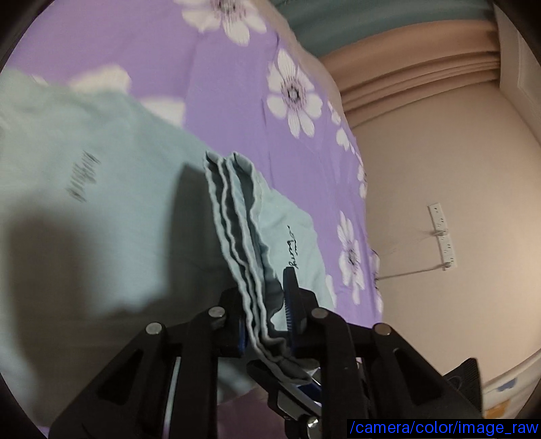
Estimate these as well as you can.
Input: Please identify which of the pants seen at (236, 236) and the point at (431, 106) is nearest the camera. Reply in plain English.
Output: The pants seen at (236, 236) is closer to the camera.
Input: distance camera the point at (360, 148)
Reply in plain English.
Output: 147.3 cm.
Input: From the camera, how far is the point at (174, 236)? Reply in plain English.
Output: The camera is 14.3 cm from the point at (174, 236).
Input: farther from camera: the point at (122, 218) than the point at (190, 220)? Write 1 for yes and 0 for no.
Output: 0
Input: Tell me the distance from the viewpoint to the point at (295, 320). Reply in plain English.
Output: The camera is 7.8 cm from the point at (295, 320).
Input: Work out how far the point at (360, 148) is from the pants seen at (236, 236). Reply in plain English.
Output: Approximately 165.0 cm.
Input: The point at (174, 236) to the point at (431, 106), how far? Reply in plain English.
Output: I get 192.0 cm.
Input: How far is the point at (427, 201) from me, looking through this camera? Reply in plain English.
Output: That's 106.1 cm.
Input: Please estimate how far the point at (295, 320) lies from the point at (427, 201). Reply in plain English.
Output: About 141.7 cm.
